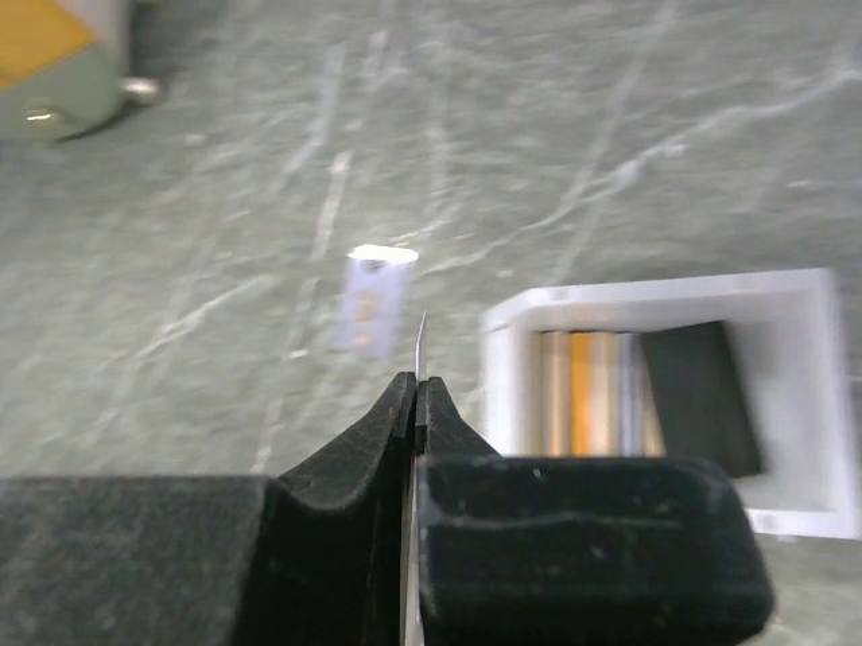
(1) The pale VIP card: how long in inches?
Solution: ~3.4 inches
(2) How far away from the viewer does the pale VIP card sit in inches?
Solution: ~16.4 inches
